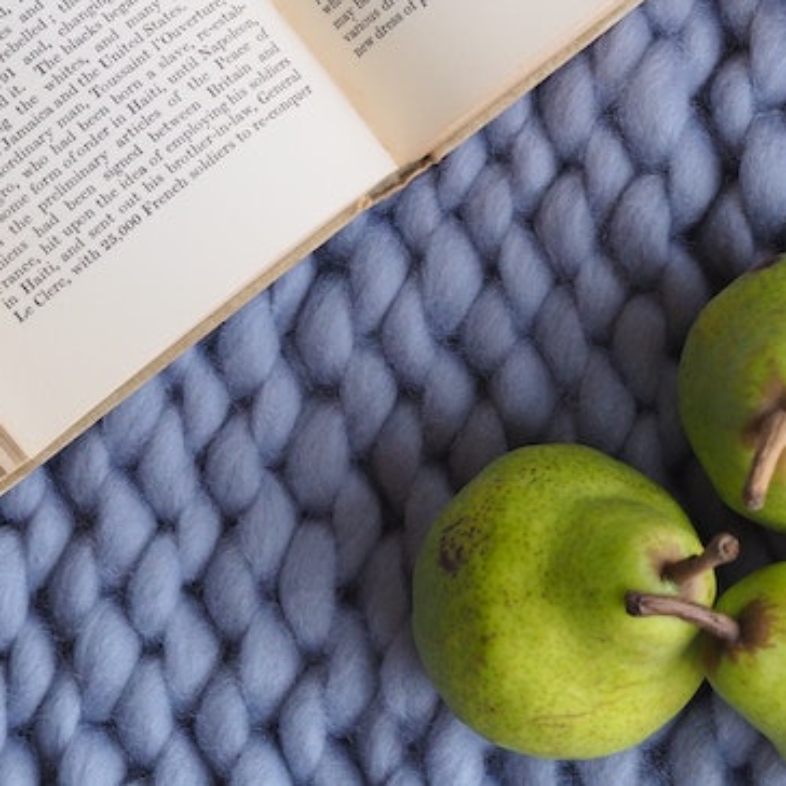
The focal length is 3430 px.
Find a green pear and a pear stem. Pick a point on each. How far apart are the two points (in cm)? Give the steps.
Green pear: at (560, 603), depth ≈ 76.2 cm
Pear stem: at (769, 452), depth ≈ 74.0 cm
Offset across the image ≈ 5.8 cm
Depth offset = 76.2 - 74.0 = 2.2 cm
Straight-line distance = √(offset across the image² + depth offset²) = √(5.8² + 2.2²) = 6.2 cm
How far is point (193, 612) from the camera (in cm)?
85.2
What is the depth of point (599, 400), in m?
0.85
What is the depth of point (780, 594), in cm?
77.4
